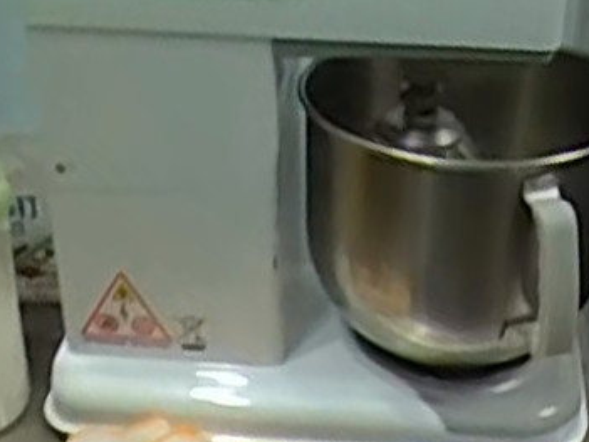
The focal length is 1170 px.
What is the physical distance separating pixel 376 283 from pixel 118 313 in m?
0.20

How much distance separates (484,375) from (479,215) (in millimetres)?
172

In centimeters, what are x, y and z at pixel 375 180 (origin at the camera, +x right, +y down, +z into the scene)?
(5.4, -2.7, 78.8)

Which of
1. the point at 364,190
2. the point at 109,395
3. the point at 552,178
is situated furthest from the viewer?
the point at 109,395

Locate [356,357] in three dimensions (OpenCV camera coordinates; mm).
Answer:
(47, 104, 894)

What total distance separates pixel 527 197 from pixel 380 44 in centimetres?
14.5

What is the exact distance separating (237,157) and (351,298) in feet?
0.43

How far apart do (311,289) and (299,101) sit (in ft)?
0.52

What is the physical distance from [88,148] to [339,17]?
0.723ft

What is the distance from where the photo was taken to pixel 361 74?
84.0 centimetres

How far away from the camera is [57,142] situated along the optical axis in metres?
0.88

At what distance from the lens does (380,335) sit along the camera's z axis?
2.862 feet

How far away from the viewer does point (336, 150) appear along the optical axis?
0.80m

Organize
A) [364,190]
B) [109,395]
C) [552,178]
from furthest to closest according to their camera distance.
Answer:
[109,395] > [364,190] > [552,178]

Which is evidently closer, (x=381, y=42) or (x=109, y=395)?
(x=381, y=42)

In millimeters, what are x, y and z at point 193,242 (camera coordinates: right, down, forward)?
(-73, 16, 858)

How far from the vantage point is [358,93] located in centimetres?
86.8

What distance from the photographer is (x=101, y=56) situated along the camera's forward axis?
0.81 m

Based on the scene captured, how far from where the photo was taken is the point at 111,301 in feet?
2.92

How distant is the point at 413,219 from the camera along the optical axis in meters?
0.79

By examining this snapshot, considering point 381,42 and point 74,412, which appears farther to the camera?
point 74,412

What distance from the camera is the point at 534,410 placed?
2.867ft

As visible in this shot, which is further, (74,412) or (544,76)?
(74,412)
